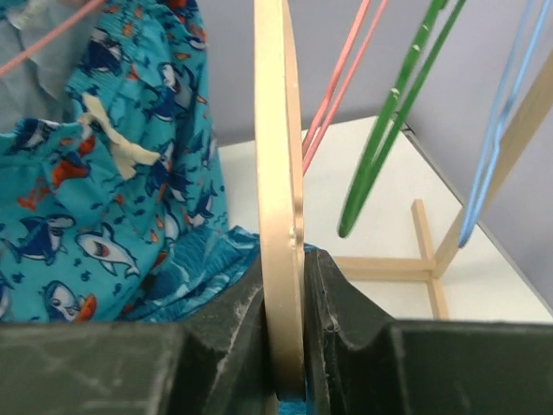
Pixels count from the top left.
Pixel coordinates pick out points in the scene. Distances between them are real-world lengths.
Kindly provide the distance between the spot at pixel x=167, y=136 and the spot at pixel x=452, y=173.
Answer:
Roughly 51.6 centimetres.
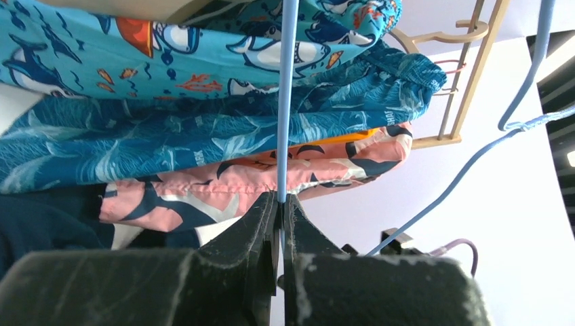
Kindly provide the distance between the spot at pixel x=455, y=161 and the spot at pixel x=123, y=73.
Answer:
Roughly 86.8 centimetres.
